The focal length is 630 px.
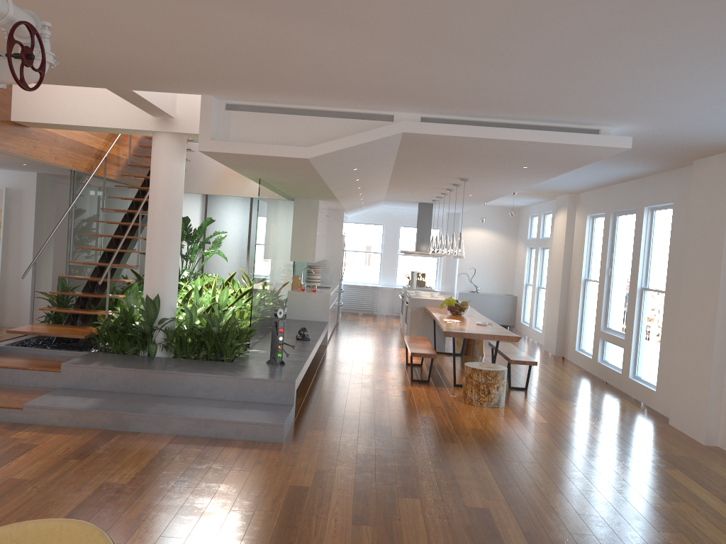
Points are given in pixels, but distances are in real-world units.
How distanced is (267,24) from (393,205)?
34.8 ft

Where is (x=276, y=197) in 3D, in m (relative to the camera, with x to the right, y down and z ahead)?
(-1.12, -0.96, 8.09)

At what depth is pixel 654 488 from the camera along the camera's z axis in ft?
15.0

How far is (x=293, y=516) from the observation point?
368 cm

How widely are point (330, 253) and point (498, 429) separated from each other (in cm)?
704

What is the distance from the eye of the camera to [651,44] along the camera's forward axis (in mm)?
3110

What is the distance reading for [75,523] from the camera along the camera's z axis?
186 centimetres

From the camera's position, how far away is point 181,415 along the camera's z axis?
16.5 ft

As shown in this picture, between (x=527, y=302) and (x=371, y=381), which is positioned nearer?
(x=371, y=381)

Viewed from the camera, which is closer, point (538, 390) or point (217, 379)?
point (217, 379)

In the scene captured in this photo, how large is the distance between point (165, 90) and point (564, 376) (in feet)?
21.2

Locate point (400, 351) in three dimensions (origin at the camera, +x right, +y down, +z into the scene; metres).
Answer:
(0.58, 1.24, 9.80)

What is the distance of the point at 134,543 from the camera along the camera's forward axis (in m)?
3.23

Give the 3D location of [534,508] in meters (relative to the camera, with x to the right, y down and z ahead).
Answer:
(1.11, 1.53, 4.04)

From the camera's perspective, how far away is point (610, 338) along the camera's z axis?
8524 millimetres

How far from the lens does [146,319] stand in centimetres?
619

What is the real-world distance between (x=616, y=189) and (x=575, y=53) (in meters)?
5.86

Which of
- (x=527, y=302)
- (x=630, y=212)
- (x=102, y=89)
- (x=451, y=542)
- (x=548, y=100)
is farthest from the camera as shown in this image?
(x=527, y=302)

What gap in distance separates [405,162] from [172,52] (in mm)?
3290

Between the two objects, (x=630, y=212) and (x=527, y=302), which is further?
(x=527, y=302)

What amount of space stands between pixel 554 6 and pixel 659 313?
5531mm

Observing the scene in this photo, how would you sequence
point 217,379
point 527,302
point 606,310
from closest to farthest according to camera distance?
point 217,379 → point 606,310 → point 527,302

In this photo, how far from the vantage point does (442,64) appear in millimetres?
3706
